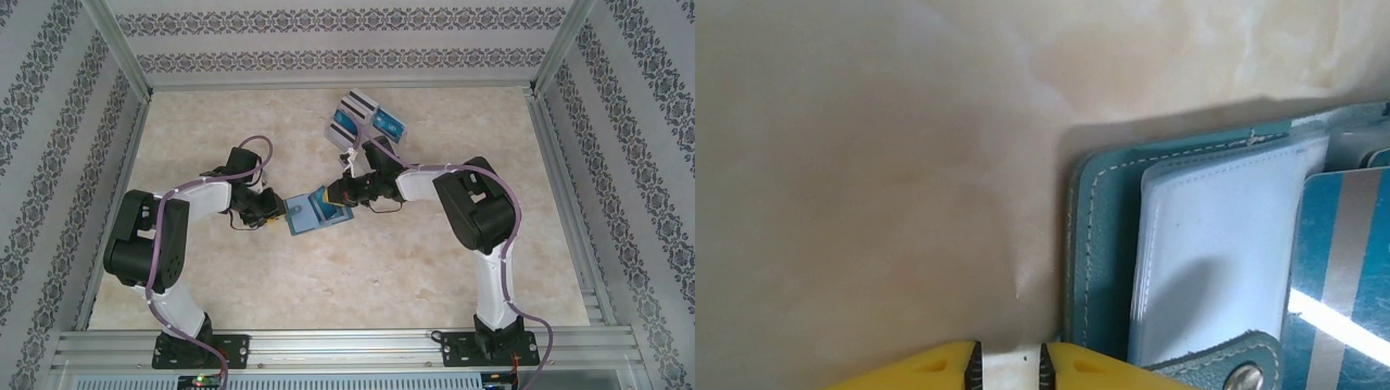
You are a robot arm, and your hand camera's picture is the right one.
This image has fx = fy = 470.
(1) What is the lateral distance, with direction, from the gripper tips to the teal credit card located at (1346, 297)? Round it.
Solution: It comes to 9 cm right.
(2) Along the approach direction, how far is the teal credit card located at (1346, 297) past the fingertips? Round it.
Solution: About 3 cm, forward only.
